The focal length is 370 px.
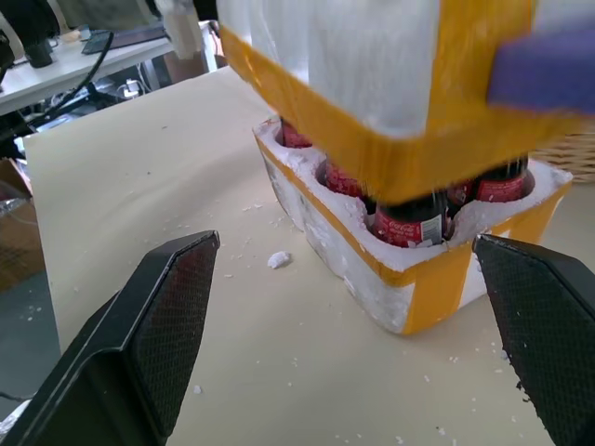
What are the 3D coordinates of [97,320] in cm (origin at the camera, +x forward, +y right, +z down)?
(6.3, -3.4, 1.7)

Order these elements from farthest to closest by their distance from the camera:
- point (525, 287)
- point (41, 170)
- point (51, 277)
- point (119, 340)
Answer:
point (41, 170), point (51, 277), point (525, 287), point (119, 340)

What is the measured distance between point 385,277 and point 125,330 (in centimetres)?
19.8

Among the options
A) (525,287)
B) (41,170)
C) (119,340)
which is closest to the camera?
(119,340)

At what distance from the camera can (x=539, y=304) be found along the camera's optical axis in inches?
2.91

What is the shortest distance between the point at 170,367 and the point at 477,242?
8.4cm

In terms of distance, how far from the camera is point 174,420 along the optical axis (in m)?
0.070

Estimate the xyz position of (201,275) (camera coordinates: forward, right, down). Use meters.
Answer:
(0.088, -0.022, 0.013)

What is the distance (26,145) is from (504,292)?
2.883 ft

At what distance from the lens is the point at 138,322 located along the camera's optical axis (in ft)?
0.200

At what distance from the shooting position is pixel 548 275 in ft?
0.237

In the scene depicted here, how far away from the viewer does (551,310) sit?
0.231ft

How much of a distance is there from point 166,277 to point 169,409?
2.5cm

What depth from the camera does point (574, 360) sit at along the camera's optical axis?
0.212 ft

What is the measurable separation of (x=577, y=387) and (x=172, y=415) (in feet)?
0.242

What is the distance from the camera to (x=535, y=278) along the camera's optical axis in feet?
0.250

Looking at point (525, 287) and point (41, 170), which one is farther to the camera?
point (41, 170)

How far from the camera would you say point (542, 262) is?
75 millimetres

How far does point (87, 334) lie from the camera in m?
0.060

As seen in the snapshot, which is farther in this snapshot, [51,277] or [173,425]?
[51,277]

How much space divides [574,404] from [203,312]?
7.7 centimetres

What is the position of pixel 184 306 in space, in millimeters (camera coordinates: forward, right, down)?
(78, -23, 18)
